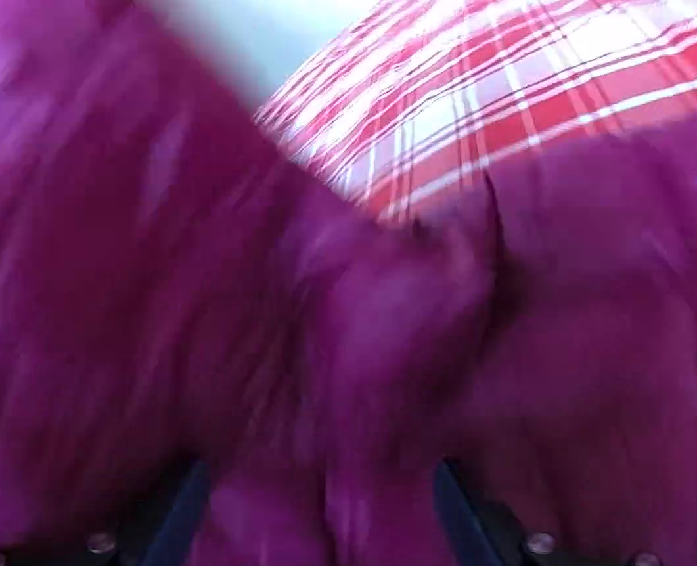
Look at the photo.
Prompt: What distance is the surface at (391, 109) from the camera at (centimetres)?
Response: 39.1

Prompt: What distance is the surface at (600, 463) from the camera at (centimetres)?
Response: 9.9

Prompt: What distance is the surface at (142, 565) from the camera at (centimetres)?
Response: 5.2

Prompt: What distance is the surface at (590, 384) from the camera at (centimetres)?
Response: 11.3

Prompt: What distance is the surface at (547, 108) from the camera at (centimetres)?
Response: 22.0

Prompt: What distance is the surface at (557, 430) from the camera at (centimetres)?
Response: 11.5

